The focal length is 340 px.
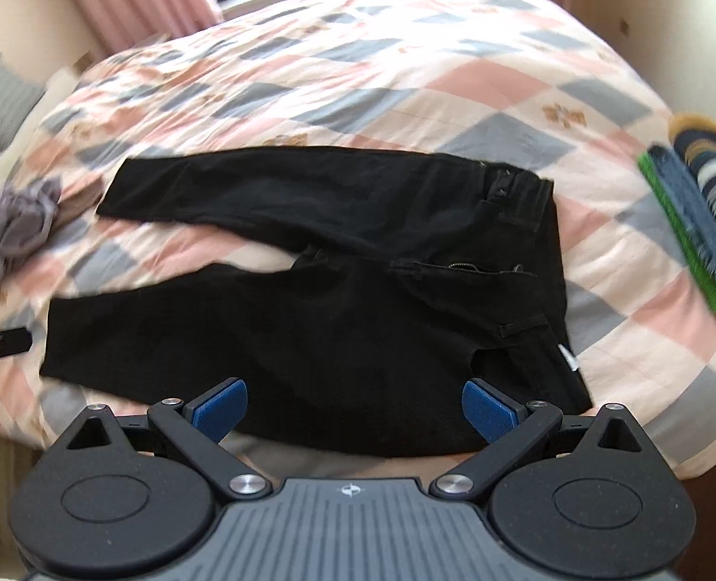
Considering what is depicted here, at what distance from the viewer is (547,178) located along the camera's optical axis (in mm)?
397

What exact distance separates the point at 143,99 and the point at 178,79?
124 millimetres

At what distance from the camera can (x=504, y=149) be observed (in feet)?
1.483

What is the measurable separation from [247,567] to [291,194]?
0.489 meters

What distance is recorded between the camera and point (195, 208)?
0.519m

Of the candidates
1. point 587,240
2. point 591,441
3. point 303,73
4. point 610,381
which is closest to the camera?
point 591,441

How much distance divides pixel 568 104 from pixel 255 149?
55.5 centimetres

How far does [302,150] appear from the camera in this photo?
20.83 inches

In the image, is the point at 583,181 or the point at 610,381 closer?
the point at 610,381

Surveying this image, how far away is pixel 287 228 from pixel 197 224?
0.596 ft

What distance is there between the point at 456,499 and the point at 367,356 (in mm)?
280

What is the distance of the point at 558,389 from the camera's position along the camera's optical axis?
0.930 feet

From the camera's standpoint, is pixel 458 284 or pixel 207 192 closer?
pixel 458 284

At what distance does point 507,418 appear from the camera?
0.092m

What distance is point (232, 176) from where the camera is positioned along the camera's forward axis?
0.541 metres

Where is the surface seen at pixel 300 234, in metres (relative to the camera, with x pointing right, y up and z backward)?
(-0.070, 0.068, -0.418)

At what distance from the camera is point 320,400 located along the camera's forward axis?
332mm

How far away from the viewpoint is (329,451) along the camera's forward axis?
0.333 metres

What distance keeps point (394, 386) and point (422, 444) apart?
0.201 ft

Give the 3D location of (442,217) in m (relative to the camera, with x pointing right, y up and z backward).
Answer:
(0.101, 0.087, -0.400)

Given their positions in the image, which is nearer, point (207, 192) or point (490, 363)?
point (490, 363)

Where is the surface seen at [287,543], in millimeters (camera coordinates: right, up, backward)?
(-11, -38, -41)

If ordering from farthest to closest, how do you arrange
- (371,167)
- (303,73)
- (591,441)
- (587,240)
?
(303,73) > (371,167) > (587,240) > (591,441)
